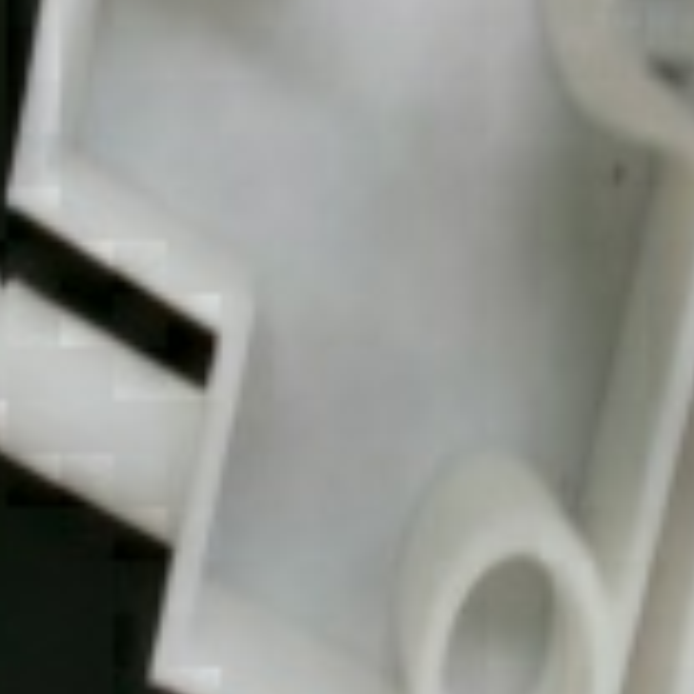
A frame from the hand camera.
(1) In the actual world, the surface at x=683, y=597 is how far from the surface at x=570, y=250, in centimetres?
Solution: Around 4.1 cm, point to point.
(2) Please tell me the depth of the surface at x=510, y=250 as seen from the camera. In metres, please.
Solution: I'd estimate 0.188 m.
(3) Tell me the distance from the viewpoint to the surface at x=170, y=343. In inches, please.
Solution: Its depth is about 7.3 in.
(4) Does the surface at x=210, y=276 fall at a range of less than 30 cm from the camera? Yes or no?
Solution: Yes.
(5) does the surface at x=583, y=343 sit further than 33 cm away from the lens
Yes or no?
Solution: No.
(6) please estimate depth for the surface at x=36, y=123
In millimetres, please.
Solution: 155 mm.
